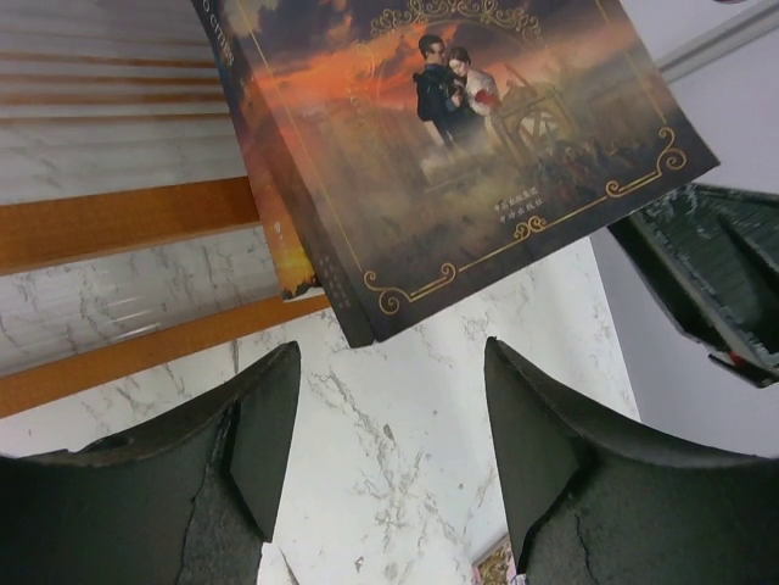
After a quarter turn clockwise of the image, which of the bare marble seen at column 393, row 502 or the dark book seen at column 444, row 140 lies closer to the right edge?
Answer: the dark book
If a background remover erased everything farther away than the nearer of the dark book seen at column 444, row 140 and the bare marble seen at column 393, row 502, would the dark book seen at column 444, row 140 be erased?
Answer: no
